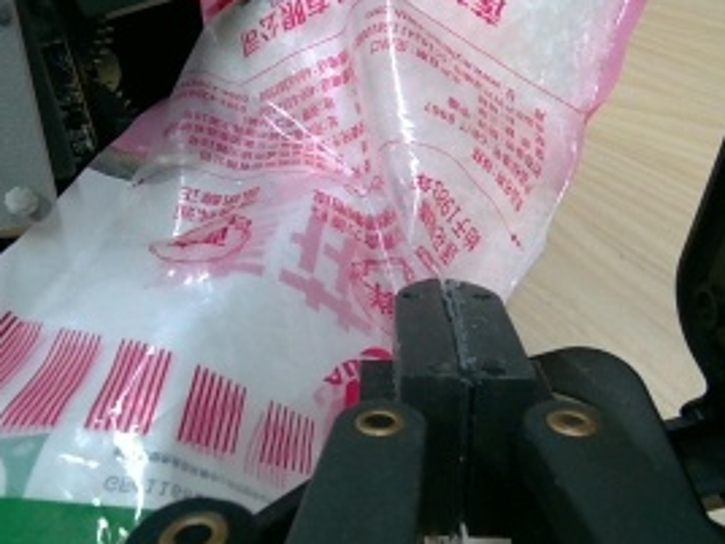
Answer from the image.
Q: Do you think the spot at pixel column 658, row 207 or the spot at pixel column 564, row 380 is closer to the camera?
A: the spot at pixel column 564, row 380
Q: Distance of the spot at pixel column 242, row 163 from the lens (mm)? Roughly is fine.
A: about 155 millimetres
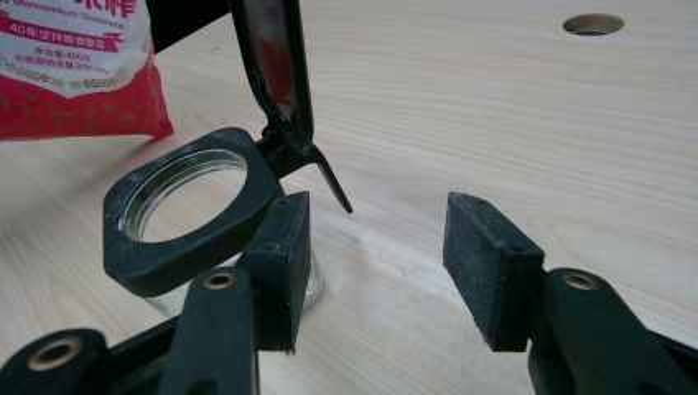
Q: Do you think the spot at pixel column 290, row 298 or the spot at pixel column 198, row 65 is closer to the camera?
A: the spot at pixel column 290, row 298
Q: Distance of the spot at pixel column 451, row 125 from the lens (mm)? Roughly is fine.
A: about 276 millimetres
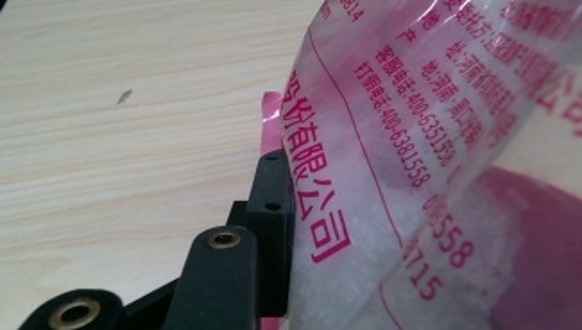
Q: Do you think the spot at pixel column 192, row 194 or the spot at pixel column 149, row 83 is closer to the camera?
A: the spot at pixel column 192, row 194
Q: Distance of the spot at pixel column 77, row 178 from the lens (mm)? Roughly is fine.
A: about 218 millimetres
